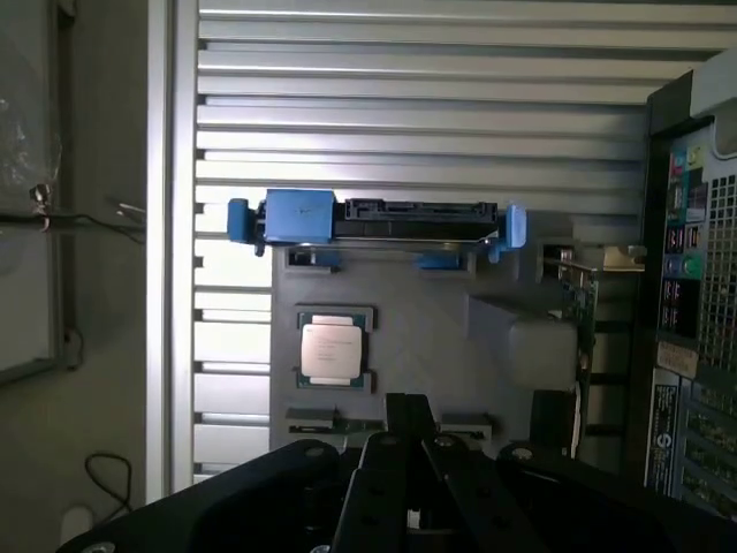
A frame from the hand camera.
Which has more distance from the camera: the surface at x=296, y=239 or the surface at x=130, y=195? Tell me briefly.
The surface at x=130, y=195, by depth.
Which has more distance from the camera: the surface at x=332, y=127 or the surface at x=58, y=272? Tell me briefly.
The surface at x=58, y=272, by depth.
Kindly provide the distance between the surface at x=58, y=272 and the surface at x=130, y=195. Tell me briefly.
Just about 0.255 m.
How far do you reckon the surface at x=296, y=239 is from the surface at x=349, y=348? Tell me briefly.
Just about 0.157 m.
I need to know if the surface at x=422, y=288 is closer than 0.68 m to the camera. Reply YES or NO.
YES.
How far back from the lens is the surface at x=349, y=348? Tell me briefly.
0.319 m.
